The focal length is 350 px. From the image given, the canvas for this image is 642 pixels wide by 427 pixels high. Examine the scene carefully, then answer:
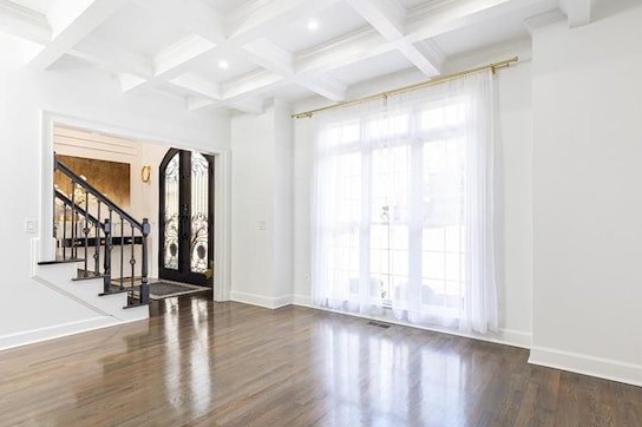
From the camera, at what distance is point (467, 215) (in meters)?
3.59

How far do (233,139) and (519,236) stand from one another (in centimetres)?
438

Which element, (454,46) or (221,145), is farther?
(221,145)

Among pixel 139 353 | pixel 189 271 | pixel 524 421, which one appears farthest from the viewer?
pixel 189 271

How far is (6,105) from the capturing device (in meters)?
3.75

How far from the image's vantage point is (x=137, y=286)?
6909mm

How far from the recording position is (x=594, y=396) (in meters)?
2.36

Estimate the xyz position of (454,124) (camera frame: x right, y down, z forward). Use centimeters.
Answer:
(146, -97, 377)

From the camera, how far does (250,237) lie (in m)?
5.51

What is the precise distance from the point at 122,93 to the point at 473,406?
504 cm

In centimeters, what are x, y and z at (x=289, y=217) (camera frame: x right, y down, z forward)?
(-46, 7, 543)

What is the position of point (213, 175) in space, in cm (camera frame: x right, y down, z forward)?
(-199, -71, 673)

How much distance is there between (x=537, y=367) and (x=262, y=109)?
467 centimetres

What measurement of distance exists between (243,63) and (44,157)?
7.76 ft

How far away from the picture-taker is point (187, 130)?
17.3 ft

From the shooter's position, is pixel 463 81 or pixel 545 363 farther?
pixel 463 81

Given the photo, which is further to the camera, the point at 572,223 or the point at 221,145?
the point at 221,145

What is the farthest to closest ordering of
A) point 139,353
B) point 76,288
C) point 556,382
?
point 76,288 → point 139,353 → point 556,382

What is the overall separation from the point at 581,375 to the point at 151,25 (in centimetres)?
483

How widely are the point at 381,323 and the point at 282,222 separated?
208 centimetres

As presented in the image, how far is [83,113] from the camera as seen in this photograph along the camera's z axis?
4.28 metres

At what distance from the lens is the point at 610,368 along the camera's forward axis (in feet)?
8.58

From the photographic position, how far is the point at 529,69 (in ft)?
11.1
